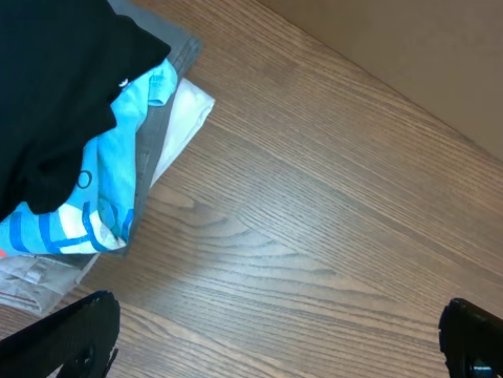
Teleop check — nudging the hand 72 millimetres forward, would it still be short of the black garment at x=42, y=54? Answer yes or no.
yes

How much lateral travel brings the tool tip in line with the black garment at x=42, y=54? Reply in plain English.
For the black garment at x=42, y=54: 157 millimetres left.

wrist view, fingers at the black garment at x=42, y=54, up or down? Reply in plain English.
I'd say up.

